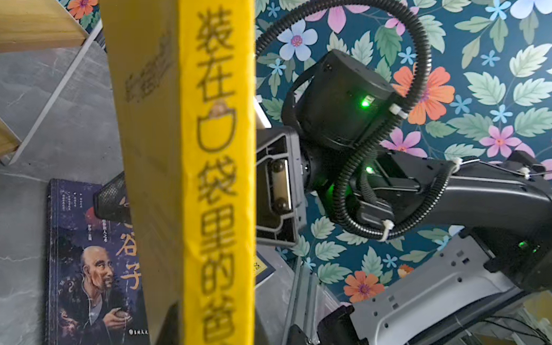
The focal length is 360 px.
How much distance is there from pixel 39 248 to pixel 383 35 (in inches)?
27.60

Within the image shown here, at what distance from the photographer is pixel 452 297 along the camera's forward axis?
51.1 centimetres

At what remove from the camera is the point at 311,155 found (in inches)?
11.81

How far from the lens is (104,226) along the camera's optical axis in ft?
1.528

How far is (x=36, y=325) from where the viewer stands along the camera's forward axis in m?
0.349

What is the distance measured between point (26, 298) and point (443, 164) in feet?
1.464

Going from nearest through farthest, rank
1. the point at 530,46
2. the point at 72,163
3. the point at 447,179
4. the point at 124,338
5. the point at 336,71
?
the point at 336,71
the point at 447,179
the point at 124,338
the point at 72,163
the point at 530,46

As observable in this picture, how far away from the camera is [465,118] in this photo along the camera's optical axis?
76.9 centimetres

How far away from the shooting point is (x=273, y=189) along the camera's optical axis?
218 millimetres

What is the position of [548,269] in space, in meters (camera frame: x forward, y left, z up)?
(0.473, -0.296, -0.094)

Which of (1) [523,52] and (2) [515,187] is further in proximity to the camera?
(1) [523,52]

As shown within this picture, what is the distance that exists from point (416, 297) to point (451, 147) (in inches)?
14.74

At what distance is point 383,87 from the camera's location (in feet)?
0.935

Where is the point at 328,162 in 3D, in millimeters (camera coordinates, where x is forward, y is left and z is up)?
(317, -41, 10)

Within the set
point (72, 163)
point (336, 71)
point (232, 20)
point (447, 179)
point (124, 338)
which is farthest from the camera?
point (72, 163)

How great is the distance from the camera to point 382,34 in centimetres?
74.4

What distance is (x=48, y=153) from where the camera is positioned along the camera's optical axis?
479 millimetres

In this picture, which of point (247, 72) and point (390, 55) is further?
point (390, 55)

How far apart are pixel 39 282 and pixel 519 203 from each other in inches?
20.49

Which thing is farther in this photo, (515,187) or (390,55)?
(390,55)

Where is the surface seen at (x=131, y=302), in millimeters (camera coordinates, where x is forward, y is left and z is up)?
(435, 181, -147)

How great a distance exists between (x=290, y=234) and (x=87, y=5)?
768mm

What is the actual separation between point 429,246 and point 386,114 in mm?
634
